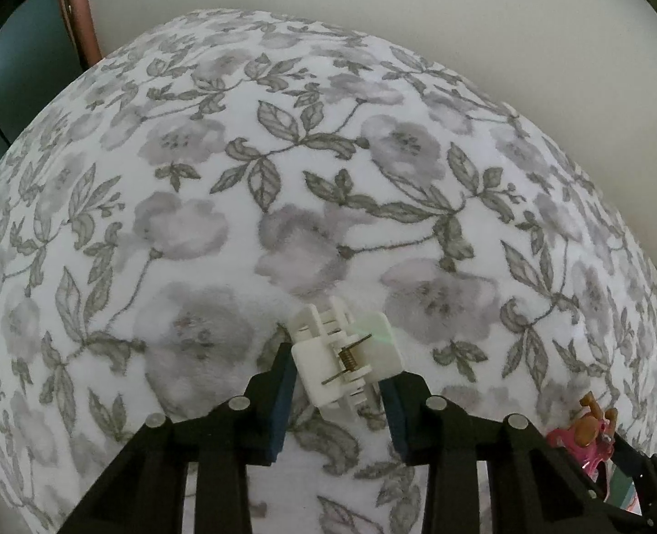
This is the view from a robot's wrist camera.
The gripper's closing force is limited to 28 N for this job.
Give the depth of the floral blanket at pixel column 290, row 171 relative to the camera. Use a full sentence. Looking through the camera, the floral blanket at pixel column 290, row 171 is about 17.2cm away.
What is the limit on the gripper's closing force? The closing force is limited to 28 N.
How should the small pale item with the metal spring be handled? Grip gently, avoid crushing it
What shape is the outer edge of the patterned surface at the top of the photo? Curved, like an arc
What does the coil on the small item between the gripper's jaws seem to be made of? The coil seems to be made of metal.
